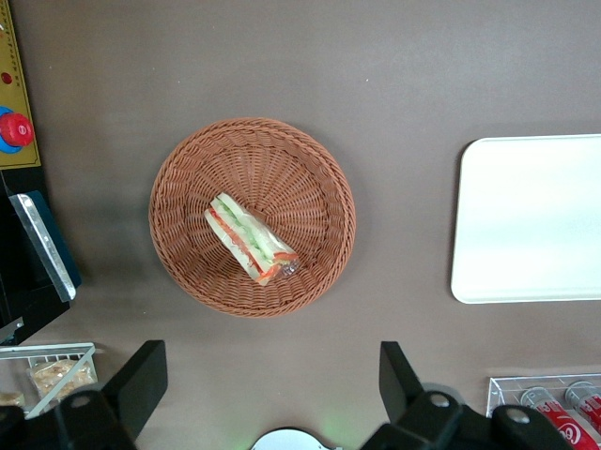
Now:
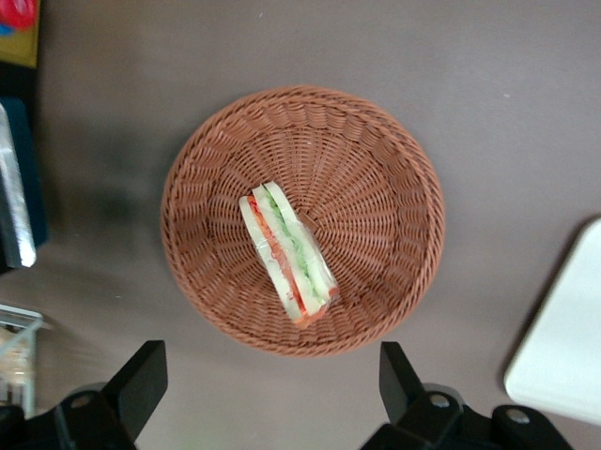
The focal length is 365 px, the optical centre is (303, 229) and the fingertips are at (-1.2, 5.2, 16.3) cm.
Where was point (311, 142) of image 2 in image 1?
[240, 156]
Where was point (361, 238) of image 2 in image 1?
[299, 214]
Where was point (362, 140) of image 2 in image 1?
[274, 144]
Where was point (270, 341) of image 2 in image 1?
[259, 308]
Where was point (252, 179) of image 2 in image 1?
[208, 196]
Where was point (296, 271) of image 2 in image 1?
[249, 247]
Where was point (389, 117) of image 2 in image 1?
[281, 124]
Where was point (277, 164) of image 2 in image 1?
[222, 179]
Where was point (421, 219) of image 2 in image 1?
[333, 187]
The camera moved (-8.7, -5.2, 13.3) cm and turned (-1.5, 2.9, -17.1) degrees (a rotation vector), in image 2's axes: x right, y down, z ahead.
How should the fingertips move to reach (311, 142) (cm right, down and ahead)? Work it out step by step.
Match in image 1: (240, 156)
Lens distortion: small
Without the rotation = (240, 156) rotated by (1.5, -2.9, 17.1) degrees = (247, 127)
Shift in x = 247 - 311 = -64 px
Pixels from centre = 247 - 303 = -56 px
Depth = (focal length * move right - pixels from centre * move ahead) / shift = (365 * (-8.7) - (-56) * 13.3) / (-64) = (-3175.5 - (-744.8)) / (-64) = -2430.7 / (-64) = 38.0 cm
Right of the camera = (x - centre x) * depth / focal length = (311 - 303) * 38.0 / 365 = 0.8 cm
Down from the camera = (y - centre y) * depth / focal length = (142 - 229) * 38.0 / 365 = -9.1 cm
Offset = (right, down, depth) - fingertips = (0.8, -9.1, 38.0) - (-1.2, 5.2, 16.3) = (2.0, -14.3, 21.7) cm
Between the fingers? no
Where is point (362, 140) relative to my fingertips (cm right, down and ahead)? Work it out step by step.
Match in image 1: (274, 144)
Lens distortion: small
Without the rotation = (274, 144) rotated by (1.5, -2.9, 17.1) degrees = (283, 126)
Shift in x = 283 - 362 = -79 px
Pixels from centre = 283 - 303 = -20 px
Depth = (focal length * move right - pixels from centre * move ahead) / shift = (365 * (-8.7) - (-20) * 13.3) / (-79) = (-3175.5 - (-266)) / (-79) = -2909.5 / (-79) = 36.8 cm
Right of the camera = (x - centre x) * depth / focal length = (362 - 303) * 36.8 / 365 = 5.9 cm
Down from the camera = (y - centre y) * depth / focal length = (140 - 229) * 36.8 / 365 = -9.0 cm
Offset = (right, down, depth) - fingertips = (5.9, -9.0, 36.8) - (-1.2, 5.2, 16.3) = (7.1, -14.2, 20.5) cm
Between the fingers? no
